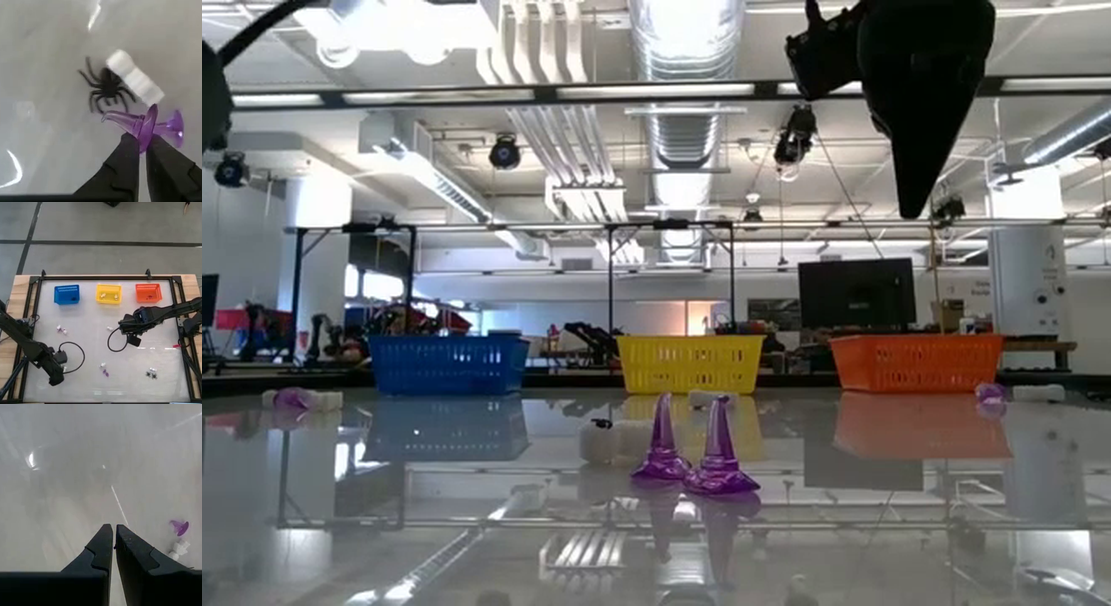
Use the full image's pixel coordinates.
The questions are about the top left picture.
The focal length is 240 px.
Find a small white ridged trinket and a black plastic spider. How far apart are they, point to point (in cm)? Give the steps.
Small white ridged trinket: pixel (134, 77), depth ≈ 12.5 cm
Black plastic spider: pixel (103, 88), depth ≈ 13.2 cm
Offset in the image plane ≈ 1.8 cm
Depth offset = 13.2 - 12.5 = 0.7 cm
Distance = √(offset in the image plane² + depth offset²) = √(1.8² + 0.7²) = 1.9 cm
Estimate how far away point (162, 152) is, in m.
0.09
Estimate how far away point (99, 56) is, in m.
0.13
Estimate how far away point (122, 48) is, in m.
0.13
